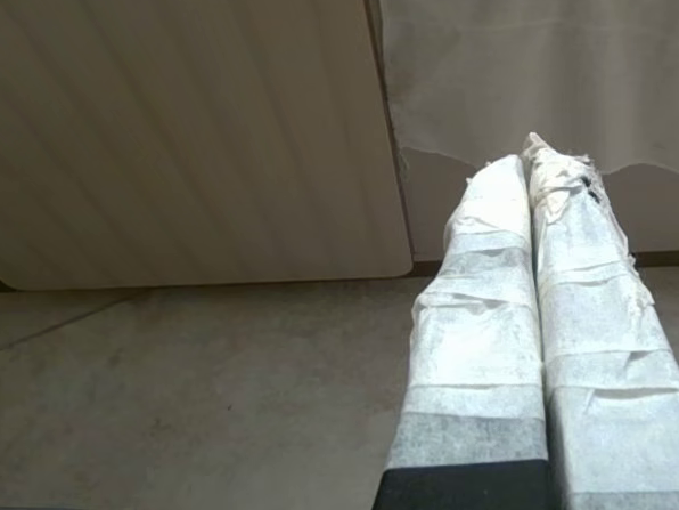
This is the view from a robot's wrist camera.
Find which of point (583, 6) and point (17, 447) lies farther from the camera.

Point (17, 447).

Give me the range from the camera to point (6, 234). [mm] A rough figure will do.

703 mm.

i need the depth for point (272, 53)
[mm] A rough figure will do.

473 mm.

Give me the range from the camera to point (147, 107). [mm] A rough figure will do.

533 mm.

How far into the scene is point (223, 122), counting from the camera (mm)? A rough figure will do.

539 mm.

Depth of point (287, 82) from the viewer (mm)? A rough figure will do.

496 mm.

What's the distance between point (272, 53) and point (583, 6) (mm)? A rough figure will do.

198 mm.

